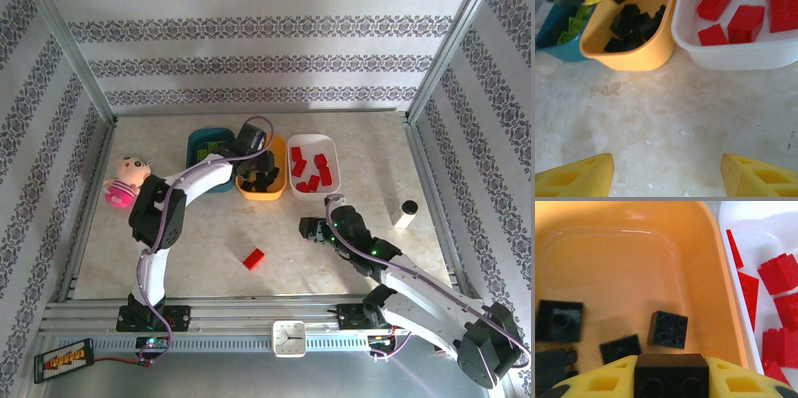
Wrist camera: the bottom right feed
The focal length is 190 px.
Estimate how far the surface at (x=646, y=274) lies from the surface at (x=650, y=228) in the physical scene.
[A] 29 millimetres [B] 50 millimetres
B
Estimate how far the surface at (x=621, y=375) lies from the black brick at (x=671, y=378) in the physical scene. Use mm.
20 millimetres
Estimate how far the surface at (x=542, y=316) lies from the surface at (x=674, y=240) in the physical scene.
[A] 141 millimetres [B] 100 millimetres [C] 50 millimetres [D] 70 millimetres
A
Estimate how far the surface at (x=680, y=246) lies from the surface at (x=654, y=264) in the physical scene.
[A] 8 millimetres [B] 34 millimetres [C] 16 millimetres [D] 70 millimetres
B
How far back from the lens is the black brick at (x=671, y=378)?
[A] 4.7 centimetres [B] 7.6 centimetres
B
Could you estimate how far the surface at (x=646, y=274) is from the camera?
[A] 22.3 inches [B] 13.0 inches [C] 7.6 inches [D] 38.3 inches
C
